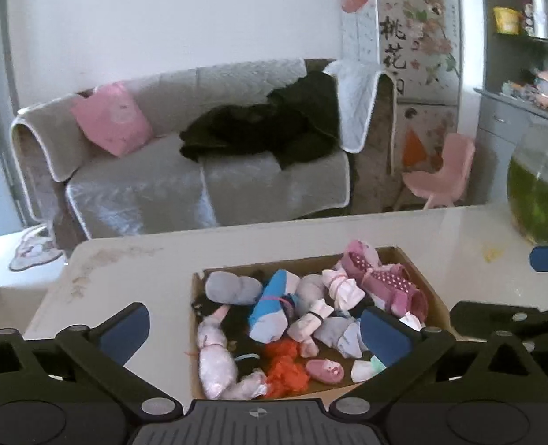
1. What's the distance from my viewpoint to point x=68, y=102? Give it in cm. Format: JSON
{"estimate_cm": 127.8}
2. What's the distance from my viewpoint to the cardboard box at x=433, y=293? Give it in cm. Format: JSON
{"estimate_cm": 40.8}
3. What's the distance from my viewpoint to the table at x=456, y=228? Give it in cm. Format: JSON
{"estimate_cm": 64.7}
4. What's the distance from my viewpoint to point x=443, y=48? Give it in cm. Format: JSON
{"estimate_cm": 130.6}
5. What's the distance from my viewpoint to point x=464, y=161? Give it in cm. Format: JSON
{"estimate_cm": 130.3}
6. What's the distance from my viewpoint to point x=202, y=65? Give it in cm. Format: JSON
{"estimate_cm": 166.3}
